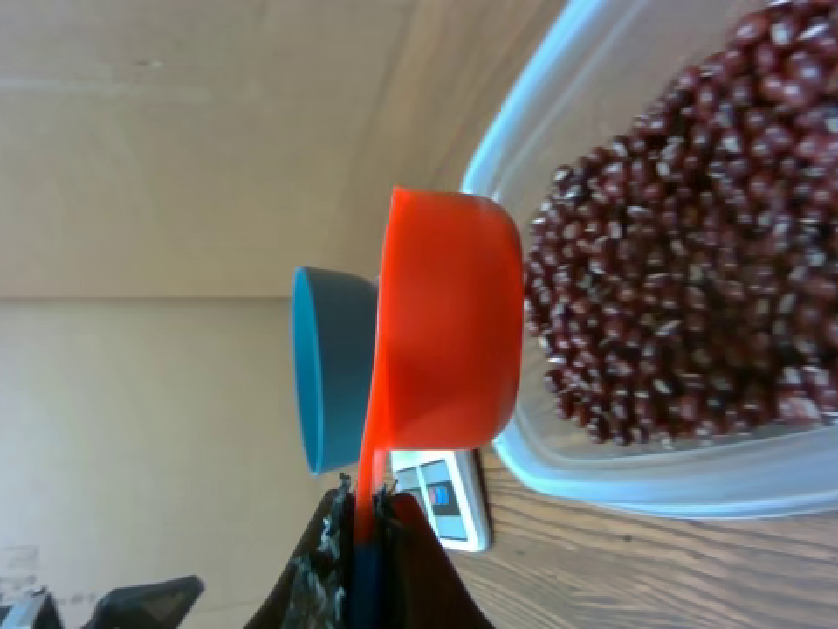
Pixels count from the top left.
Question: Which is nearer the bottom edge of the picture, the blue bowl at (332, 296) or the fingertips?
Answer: the fingertips

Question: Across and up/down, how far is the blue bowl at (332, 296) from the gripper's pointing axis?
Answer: left: 3.8 cm / down: 8.5 cm

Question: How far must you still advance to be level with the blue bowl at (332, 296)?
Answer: 29.7 cm

